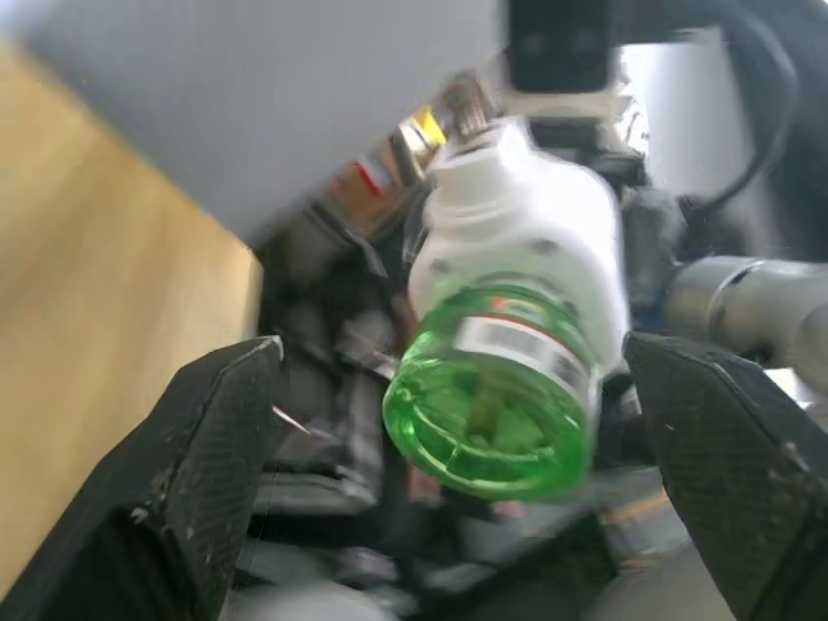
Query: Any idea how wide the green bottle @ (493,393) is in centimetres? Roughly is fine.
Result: 4 centimeters
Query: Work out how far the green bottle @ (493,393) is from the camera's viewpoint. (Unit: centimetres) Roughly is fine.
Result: 10 centimeters
